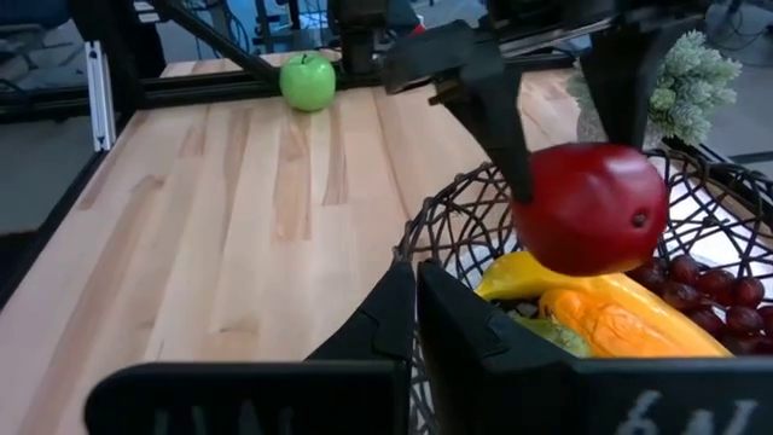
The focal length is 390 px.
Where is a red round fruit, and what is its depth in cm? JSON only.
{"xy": [588, 222], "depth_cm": 19.9}
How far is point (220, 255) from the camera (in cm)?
38.3
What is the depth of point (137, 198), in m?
0.452
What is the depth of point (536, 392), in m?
0.041
